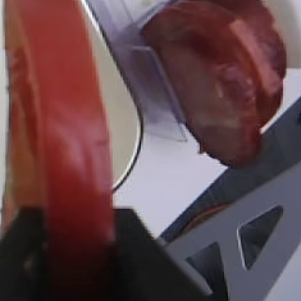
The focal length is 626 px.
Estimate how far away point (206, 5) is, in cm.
25.5
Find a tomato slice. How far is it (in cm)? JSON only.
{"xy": [56, 229], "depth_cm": 10.0}
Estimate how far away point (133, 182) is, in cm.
30.7
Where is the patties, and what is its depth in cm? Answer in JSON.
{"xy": [213, 76], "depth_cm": 23.2}
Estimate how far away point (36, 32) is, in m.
0.107
